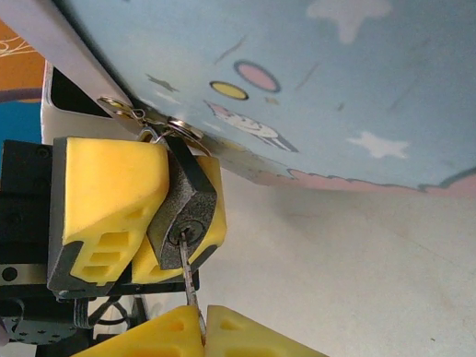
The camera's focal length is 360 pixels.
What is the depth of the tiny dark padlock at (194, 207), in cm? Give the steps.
Real span ≈ 1.5 cm
Edge pixels: (163, 202), (215, 211)
Span in the image = sqrt((215 - 163)^2 + (211 - 202)^2) = 53 px
Depth = focal length * real span / span in the image = 360 * 1.5 / 53 = 10.2 cm
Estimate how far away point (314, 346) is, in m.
0.181
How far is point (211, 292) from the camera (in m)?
0.315
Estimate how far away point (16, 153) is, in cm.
15.7
